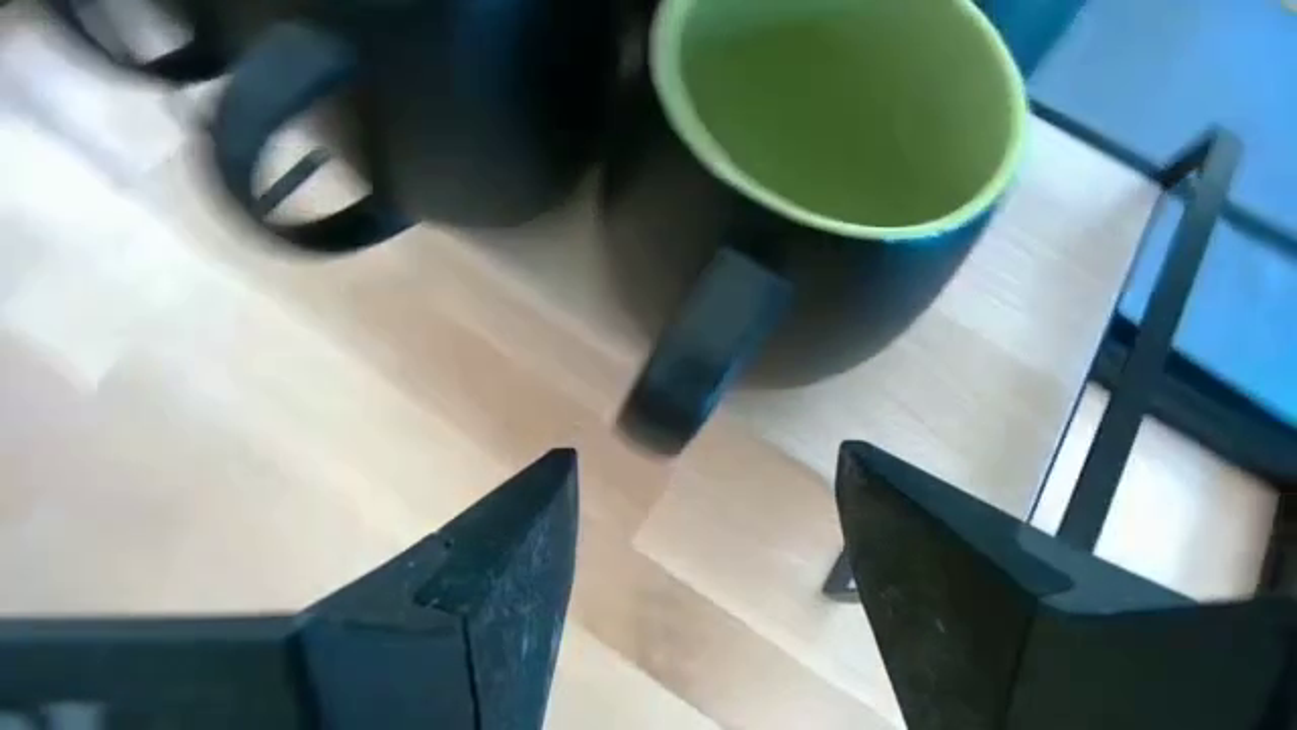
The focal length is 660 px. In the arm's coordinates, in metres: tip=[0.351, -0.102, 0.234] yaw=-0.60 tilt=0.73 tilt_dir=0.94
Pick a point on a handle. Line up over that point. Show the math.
Handle: at (298, 63)
Going straight down, the gripper lands at: (657, 576)
Offset right in the image ≈ -0.089 m
Offset up in the image ≈ 0.093 m
Image right, in the arm's axes = (cos(yaw), sin(yaw)) = (cos(-0.60), sin(-0.60)) = (0.825, -0.565)
Image up, in the arm's axes = (-sin(yaw), cos(yaw)) = (0.565, 0.825)
Move = offset right * image right + offset up * image up = -0.089 * (0.825, -0.565) + 0.093 * (0.565, 0.825) = (-0.021, 0.127) m
Target = tip + move = (0.351, -0.102) + (-0.021, 0.127) = (0.330, 0.025) m
Distance to move = sqrt((-0.021)^2 + 0.127^2) = 0.129 m
Already lined up (within 0.02 m)? 0.129 >= 0.02, so no
